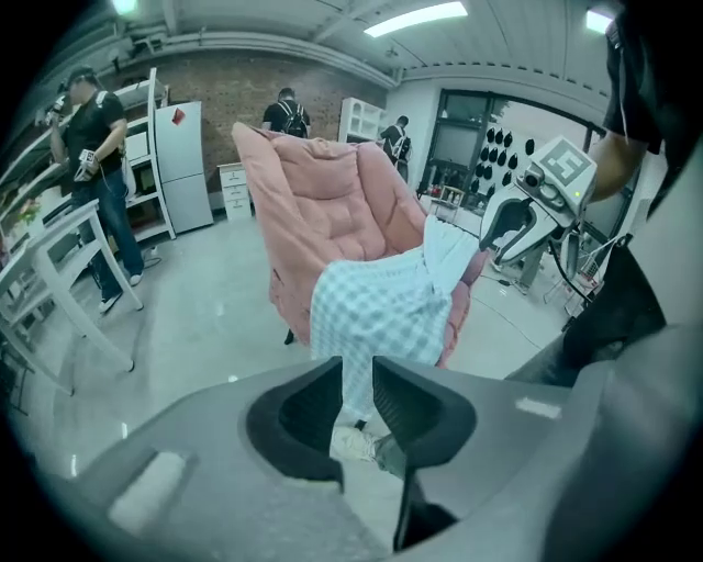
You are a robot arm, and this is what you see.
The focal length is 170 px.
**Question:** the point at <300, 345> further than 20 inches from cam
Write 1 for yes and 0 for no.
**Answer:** 1

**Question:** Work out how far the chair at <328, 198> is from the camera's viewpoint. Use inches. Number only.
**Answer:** 22.1

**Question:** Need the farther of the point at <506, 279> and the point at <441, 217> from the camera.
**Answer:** point at <441, 217>

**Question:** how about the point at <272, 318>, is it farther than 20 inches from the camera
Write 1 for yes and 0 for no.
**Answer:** 1

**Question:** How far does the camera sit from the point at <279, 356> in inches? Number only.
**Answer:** 28.4

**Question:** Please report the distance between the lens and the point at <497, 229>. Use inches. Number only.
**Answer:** 7.8

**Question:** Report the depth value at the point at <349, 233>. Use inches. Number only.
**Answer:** 24.5

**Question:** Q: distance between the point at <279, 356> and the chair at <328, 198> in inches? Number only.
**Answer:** 29.4

